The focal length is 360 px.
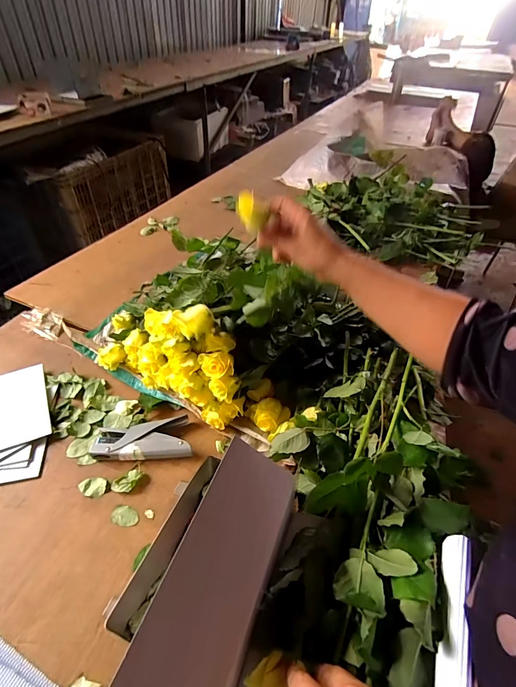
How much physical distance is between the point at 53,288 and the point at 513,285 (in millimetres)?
2604

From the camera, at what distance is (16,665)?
0.363 m

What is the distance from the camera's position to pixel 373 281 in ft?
1.295

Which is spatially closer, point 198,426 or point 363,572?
point 363,572

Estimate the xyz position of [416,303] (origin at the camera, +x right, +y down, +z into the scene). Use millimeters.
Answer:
(169, -41, 380)

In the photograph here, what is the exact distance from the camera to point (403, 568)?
11.83 inches

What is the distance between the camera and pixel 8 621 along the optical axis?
0.392 metres

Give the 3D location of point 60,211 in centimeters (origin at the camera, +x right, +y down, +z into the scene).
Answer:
(-118.8, -78.5, 224.0)

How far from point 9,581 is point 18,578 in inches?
0.40

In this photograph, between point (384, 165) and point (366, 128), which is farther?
point (366, 128)

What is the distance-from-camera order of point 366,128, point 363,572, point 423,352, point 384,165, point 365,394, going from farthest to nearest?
1. point 366,128
2. point 384,165
3. point 365,394
4. point 423,352
5. point 363,572

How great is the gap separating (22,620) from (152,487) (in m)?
0.200

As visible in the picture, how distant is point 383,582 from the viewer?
11.79 inches

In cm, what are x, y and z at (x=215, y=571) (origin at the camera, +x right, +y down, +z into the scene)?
(-5.0, 27.0, 40.2)

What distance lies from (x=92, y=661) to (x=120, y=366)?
0.438 meters

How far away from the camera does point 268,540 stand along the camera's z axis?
1.469 feet

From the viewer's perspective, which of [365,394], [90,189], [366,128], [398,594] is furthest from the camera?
[90,189]

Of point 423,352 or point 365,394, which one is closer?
point 423,352

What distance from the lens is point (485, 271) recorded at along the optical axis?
241.3 cm

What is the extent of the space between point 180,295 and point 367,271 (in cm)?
31.2

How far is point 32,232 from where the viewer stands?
2153 mm

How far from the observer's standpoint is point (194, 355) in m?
0.560

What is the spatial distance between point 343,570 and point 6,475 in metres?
0.506
